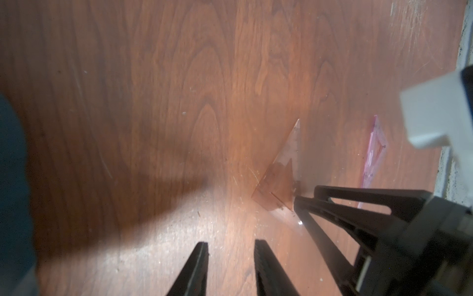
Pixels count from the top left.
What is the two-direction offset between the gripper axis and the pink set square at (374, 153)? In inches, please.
right: 8.1 inches and down: 1.0 inches

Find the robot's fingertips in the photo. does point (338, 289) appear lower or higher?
lower

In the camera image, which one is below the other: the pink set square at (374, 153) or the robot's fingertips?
the robot's fingertips

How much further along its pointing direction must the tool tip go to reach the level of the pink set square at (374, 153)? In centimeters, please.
15.2 centimeters

